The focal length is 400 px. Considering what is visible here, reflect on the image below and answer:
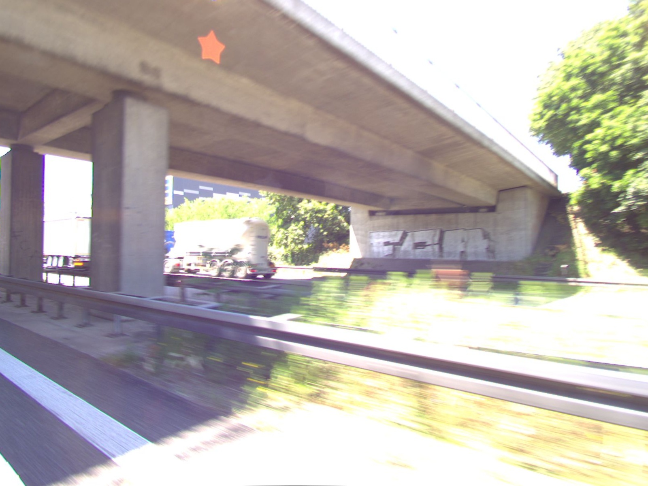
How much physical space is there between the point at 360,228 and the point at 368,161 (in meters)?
18.9

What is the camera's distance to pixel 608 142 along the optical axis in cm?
2260

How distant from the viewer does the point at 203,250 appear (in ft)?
19.3

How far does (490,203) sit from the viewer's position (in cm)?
2687

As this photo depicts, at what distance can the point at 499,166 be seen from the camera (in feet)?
69.7

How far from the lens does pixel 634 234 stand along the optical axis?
26217 mm

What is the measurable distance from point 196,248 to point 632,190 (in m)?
23.4

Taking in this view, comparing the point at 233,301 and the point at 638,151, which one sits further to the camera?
the point at 638,151

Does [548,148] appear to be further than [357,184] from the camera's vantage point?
Yes

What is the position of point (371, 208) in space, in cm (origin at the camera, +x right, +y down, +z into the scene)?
(361, -256, 3124)

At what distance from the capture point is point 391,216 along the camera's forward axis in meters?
32.3

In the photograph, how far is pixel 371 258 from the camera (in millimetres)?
33254

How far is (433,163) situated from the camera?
63.3 ft

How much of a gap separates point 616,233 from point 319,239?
2127 cm

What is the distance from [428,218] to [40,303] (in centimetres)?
2529

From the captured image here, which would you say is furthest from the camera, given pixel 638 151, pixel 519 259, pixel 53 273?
pixel 519 259

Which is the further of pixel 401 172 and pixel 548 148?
pixel 548 148

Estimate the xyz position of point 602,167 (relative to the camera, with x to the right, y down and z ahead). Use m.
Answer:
(15.17, -4.01, 23.13)

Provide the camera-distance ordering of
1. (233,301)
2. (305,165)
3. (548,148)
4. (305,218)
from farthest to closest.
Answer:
(305,218) > (548,148) > (305,165) > (233,301)

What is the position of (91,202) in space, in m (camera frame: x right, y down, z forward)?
(-5.14, -0.87, 8.63)

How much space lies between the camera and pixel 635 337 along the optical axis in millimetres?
3568

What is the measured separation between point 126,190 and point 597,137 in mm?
24879

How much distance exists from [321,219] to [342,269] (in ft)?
35.8
